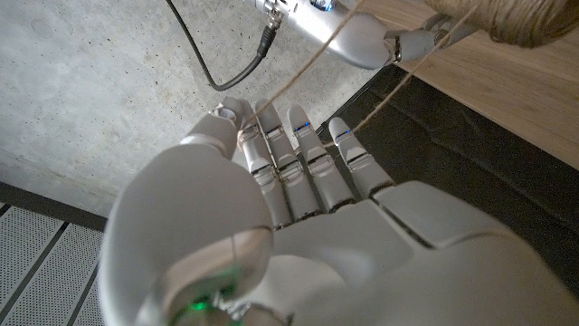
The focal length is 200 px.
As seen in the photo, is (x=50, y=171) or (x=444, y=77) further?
(x=50, y=171)

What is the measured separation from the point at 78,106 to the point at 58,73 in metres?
0.109

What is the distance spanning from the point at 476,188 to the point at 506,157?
0.082m

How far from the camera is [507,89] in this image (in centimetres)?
37.1

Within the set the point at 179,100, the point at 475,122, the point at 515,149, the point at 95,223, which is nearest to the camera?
the point at 515,149

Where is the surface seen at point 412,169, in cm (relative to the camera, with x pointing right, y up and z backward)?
(33.8, -0.3, -53.2)

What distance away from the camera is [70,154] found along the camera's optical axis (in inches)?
34.05

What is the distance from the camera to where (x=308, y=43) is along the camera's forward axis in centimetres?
77.2

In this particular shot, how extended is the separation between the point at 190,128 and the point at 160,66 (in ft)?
0.796

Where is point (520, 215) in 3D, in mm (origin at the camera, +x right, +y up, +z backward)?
(417, -77, -357)

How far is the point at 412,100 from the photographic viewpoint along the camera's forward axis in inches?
25.27

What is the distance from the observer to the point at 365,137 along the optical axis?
707 millimetres

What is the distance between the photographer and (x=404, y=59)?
0.199 metres

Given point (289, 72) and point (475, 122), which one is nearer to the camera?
point (475, 122)

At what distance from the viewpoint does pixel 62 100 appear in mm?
737

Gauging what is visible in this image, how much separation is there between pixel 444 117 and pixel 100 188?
1442mm

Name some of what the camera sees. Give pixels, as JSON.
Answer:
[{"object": "twine roll", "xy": [524, 22]}]

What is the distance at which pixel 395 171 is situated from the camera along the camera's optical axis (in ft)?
1.849
